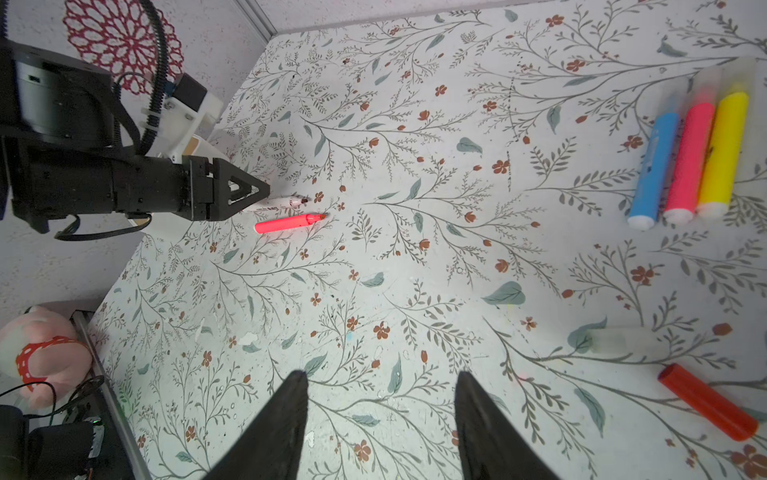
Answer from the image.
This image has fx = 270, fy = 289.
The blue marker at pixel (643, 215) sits 20cm from the camera.
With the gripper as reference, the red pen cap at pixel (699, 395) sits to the right.
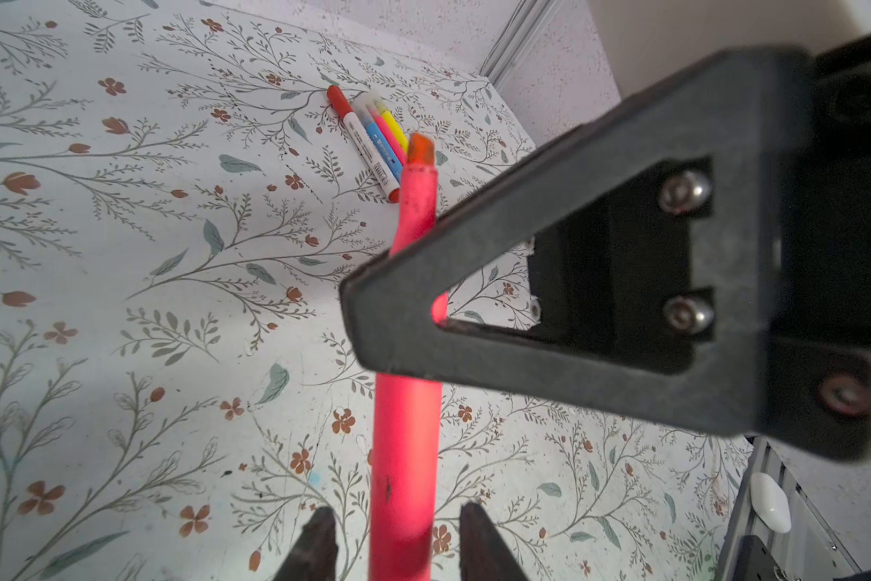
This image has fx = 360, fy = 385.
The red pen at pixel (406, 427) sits 8cm from the camera.
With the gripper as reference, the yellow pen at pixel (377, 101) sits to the left.
